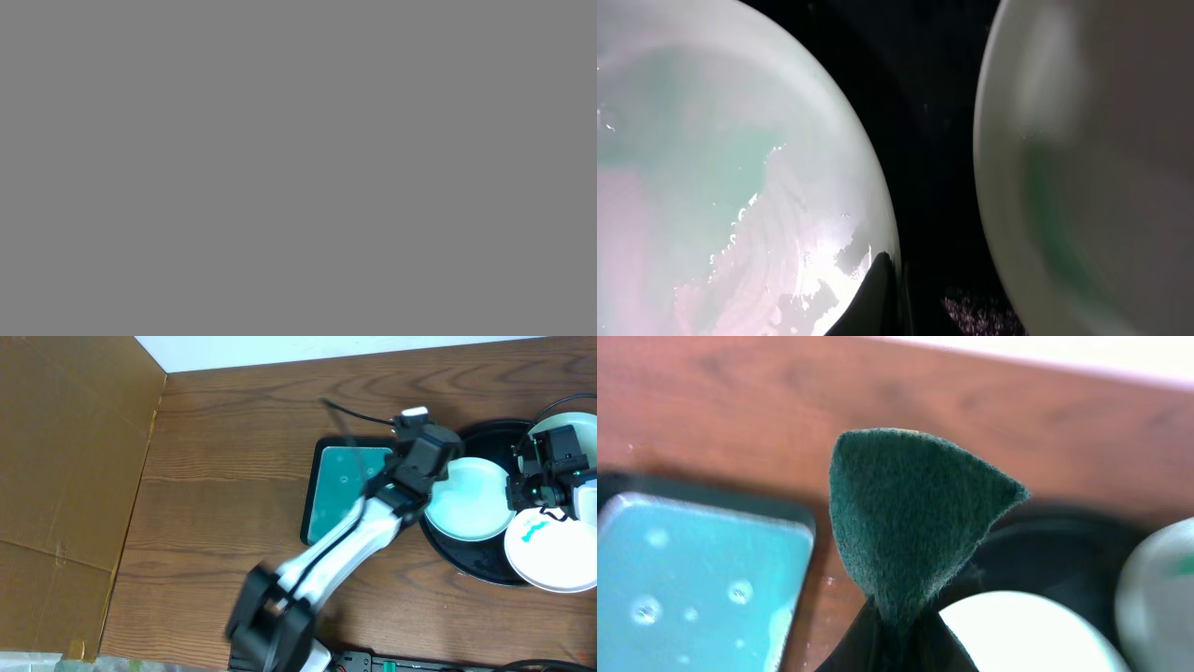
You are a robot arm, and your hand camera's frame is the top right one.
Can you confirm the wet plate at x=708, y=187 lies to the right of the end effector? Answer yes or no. No.
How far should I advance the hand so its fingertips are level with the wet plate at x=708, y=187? Around 3.5 centimetres to go.
